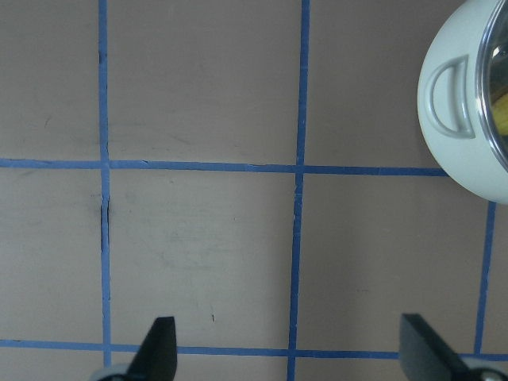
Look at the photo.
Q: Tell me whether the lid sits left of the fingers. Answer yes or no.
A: No.
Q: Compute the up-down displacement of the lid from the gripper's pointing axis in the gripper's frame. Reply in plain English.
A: Should be 0.101 m up.
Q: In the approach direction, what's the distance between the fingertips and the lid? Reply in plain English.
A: 0.163 m from the fingertips.
